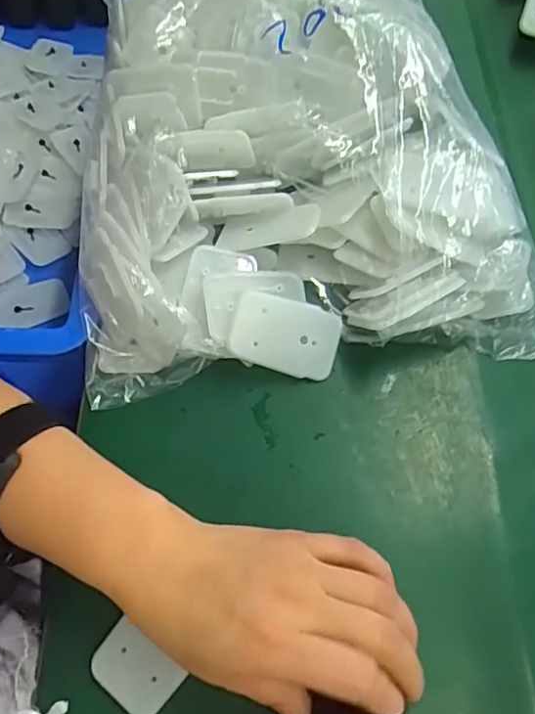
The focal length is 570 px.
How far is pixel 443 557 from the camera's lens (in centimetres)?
31.0

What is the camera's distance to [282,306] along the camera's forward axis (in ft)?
1.16

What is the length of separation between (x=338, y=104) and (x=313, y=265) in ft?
0.35

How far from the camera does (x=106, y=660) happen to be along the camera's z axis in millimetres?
284

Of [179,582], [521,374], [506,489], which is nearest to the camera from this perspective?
[179,582]

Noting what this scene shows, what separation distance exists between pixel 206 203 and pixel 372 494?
0.697 ft

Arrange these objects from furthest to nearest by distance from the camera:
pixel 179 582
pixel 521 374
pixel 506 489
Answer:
pixel 521 374 > pixel 506 489 > pixel 179 582

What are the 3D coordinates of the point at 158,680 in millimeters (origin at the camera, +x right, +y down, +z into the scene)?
(-54, 161, 280)

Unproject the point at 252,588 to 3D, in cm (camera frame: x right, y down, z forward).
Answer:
(-0.6, 10.1, 24.7)

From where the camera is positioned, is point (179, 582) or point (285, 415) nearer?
point (179, 582)

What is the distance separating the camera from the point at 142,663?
0.933ft

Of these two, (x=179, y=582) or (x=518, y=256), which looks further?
(x=518, y=256)

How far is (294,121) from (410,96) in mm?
74

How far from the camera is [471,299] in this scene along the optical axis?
13.59 inches

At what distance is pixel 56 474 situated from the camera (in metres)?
0.27

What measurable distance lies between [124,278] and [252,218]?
0.10m

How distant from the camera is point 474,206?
0.35m

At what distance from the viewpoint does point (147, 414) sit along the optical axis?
0.35 meters

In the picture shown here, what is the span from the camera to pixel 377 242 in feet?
1.18

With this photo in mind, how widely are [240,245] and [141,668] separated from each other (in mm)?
249

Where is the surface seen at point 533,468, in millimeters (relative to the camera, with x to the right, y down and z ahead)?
(150, 64, 326)

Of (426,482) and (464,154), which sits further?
(464,154)

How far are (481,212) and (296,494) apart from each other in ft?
0.66
